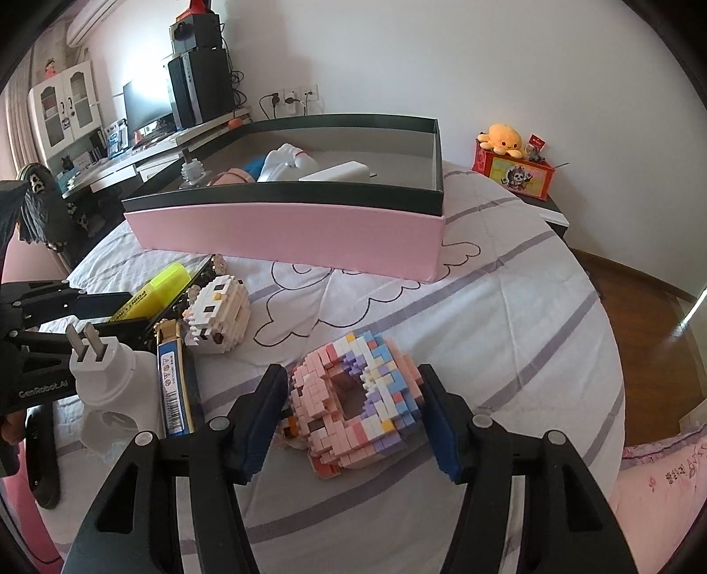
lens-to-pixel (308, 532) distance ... 0.073 m
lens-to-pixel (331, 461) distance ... 0.082 m
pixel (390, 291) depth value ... 0.154 m
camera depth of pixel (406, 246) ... 0.145 m
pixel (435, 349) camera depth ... 0.125 m
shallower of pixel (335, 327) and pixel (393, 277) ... pixel (335, 327)
